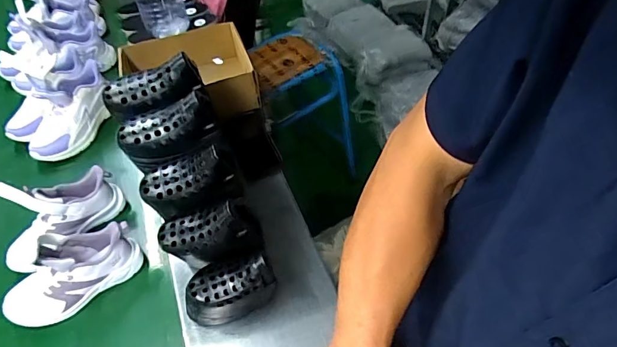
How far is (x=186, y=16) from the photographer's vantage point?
1025mm

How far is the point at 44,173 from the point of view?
0.87 m

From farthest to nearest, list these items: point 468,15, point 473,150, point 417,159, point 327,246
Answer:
point 468,15 → point 327,246 → point 417,159 → point 473,150

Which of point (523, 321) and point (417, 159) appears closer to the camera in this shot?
point (523, 321)

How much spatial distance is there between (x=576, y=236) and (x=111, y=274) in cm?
66.5

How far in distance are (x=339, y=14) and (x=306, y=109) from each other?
0.96 meters

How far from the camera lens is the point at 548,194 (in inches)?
9.40

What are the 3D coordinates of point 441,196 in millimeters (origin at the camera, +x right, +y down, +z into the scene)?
(116, 20, 365)

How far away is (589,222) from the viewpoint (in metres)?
0.21

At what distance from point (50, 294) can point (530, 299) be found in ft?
2.19

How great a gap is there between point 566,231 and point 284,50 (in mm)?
1175

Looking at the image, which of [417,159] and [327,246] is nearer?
[417,159]

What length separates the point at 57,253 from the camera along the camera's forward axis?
0.65 meters

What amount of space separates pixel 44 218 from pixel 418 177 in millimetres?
659

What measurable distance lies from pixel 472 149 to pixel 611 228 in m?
0.12

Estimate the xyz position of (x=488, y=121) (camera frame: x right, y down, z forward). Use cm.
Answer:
(12.5, -3.6, 28.9)

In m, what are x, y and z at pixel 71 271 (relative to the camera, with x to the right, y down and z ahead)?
(-0.364, 0.151, 0.641)

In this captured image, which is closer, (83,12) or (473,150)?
(473,150)

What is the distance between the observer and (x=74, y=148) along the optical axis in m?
0.89

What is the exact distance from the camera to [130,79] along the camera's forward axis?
673mm

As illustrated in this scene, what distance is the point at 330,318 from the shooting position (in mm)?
612

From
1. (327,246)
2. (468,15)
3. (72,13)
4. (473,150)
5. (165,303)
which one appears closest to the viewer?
(473,150)

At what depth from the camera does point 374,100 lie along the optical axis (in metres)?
1.93
